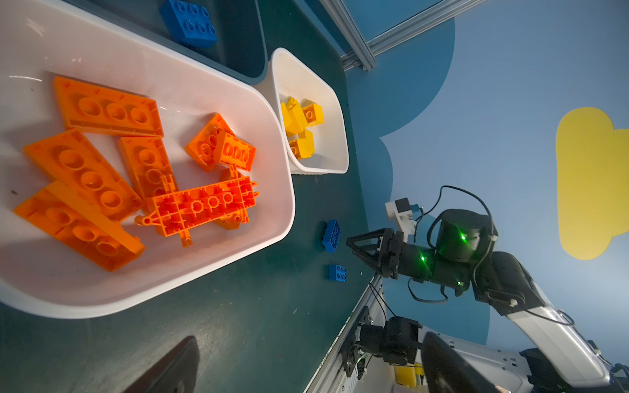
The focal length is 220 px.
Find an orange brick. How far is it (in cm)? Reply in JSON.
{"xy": [55, 210], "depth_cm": 14.3}
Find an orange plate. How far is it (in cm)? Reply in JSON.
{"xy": [108, 111], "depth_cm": 17.3}
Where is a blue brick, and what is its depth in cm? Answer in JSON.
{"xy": [186, 18], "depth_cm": 22.8}
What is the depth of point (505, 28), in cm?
57.2
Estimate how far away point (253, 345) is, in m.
0.290
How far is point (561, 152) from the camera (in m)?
0.564
